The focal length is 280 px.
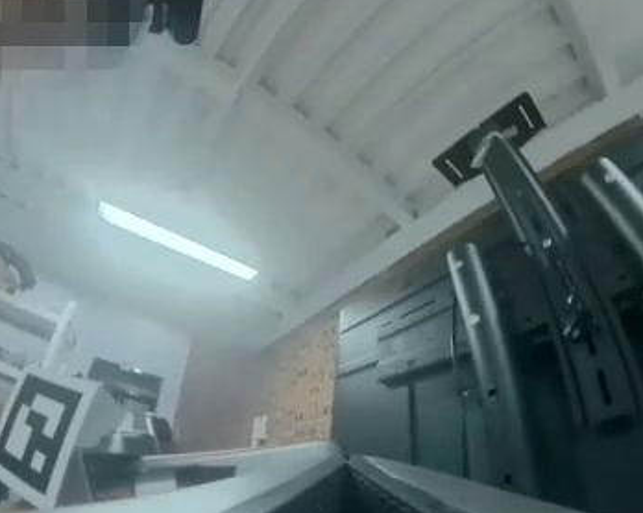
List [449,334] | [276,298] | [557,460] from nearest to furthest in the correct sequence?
[557,460]
[449,334]
[276,298]

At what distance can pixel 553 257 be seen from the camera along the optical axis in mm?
286

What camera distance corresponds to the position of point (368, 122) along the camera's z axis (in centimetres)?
156.7

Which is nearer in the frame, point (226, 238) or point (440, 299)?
point (440, 299)

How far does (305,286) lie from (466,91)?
202.7 centimetres

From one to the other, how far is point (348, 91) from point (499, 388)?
160.1cm

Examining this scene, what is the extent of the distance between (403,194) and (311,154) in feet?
2.27

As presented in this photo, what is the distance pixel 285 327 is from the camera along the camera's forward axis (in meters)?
2.62

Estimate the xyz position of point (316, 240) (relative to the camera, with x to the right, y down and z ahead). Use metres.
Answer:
(-0.037, -0.126, 2.249)

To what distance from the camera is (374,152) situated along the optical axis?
1695 mm

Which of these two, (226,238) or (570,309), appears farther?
(226,238)

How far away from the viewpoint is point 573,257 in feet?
0.86

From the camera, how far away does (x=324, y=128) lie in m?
1.63

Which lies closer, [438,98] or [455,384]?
[455,384]

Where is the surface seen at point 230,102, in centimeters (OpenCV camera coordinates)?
(-46.9, -80.0, 139.7)

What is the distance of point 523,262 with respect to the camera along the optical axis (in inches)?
12.97

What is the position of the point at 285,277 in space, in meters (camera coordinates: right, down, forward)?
(-0.338, 0.193, 2.629)

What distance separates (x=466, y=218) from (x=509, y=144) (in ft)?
3.70

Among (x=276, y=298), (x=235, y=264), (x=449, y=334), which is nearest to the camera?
(x=449, y=334)

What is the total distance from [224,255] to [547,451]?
190.7 cm

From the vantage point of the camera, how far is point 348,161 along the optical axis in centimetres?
165.9

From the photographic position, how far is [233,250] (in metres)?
2.40

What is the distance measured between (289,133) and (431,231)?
0.99 meters
